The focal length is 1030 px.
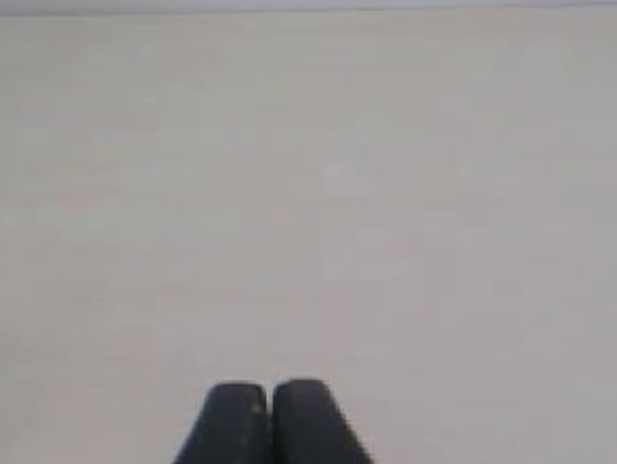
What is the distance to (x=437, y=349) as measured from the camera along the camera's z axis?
0.407 m

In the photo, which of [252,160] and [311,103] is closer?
[252,160]

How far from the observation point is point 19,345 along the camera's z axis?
0.411 meters

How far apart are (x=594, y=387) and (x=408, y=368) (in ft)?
0.222

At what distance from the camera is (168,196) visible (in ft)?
1.627

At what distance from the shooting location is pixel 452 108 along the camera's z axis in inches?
22.20

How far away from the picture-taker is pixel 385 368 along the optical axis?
399 mm

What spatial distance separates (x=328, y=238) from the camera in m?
0.466

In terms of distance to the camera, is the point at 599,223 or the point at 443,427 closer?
the point at 443,427

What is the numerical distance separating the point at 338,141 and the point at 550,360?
18.0 centimetres

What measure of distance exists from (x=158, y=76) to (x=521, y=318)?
0.275m

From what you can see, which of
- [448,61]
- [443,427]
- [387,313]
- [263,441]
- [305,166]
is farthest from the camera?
[448,61]

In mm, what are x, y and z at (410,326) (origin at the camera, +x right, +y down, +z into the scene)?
(40, 37, 418)

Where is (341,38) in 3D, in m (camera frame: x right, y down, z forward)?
(0.020, -0.120, 0.636)

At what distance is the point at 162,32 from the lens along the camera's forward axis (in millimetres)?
645

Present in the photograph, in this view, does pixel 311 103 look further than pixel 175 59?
No

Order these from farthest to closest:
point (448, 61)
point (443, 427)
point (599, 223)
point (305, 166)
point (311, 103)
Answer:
point (448, 61)
point (311, 103)
point (305, 166)
point (599, 223)
point (443, 427)

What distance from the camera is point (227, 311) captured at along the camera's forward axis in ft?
1.397

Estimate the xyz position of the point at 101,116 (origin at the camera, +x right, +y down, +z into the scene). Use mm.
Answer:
(-113, -63, 560)

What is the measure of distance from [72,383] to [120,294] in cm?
5.3

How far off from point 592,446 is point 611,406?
0.073 feet

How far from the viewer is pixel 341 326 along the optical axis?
41.8 cm

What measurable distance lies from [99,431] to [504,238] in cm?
19.9
